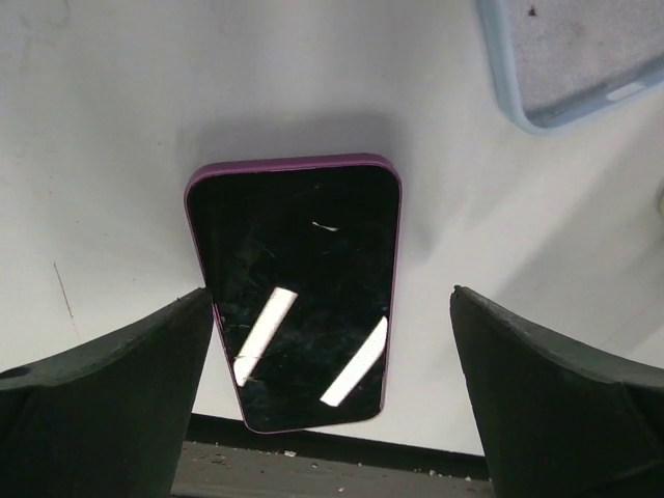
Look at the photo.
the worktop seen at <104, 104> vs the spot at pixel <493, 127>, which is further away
the spot at pixel <493, 127>
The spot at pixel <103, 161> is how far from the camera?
12.3 centimetres
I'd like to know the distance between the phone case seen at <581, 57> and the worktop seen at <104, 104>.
14.6 centimetres
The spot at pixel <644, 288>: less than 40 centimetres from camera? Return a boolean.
true
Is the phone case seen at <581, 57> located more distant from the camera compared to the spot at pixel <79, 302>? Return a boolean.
false
